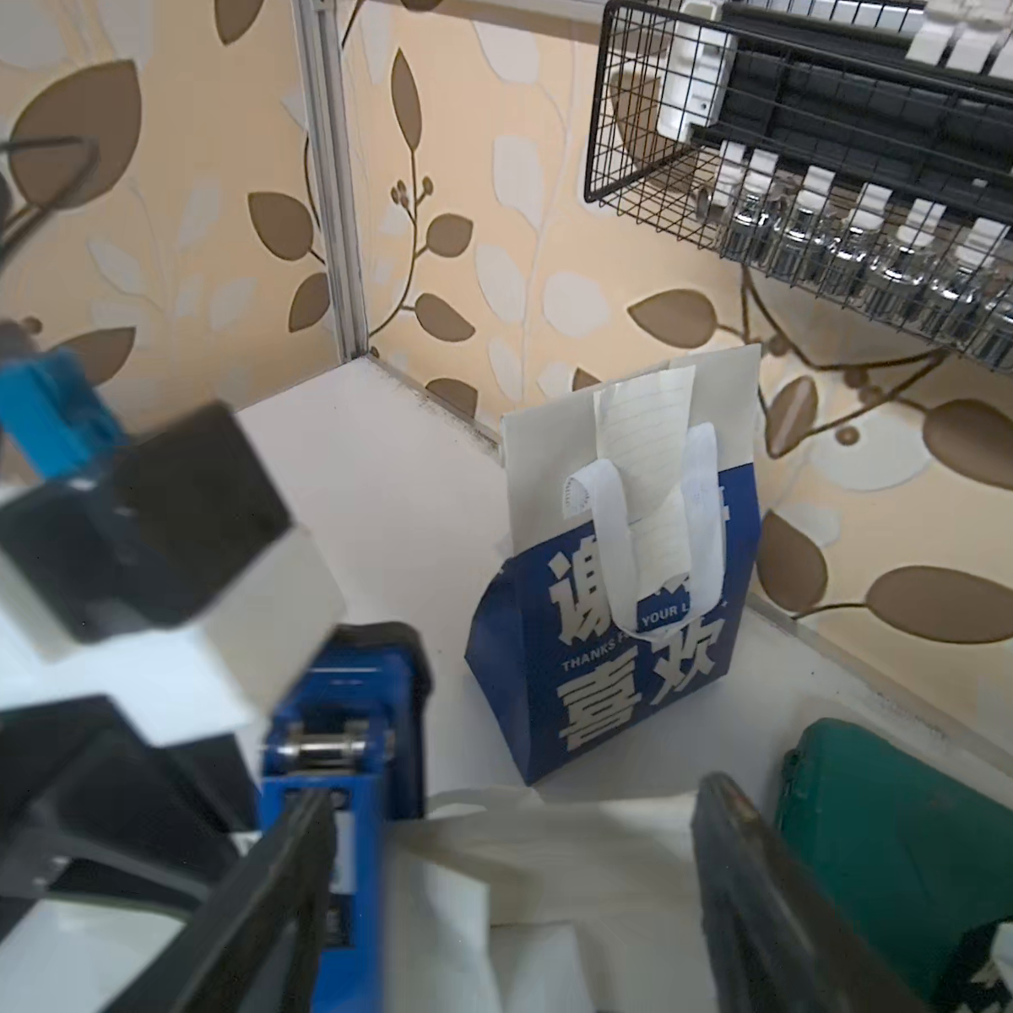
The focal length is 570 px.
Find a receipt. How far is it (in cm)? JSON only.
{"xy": [645, 406], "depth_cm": 33.3}
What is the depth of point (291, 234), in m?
0.729
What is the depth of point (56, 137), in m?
0.522
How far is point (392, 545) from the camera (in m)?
0.571
